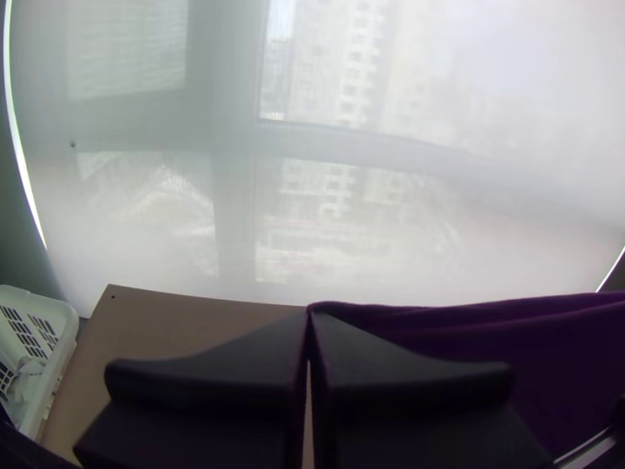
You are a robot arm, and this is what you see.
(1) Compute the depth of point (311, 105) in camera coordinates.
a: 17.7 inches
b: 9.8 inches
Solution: a
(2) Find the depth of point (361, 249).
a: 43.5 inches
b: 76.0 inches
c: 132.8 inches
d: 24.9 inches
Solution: d
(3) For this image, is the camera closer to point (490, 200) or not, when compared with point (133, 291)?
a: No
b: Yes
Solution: a
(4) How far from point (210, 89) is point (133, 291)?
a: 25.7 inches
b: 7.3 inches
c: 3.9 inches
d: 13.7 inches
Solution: d
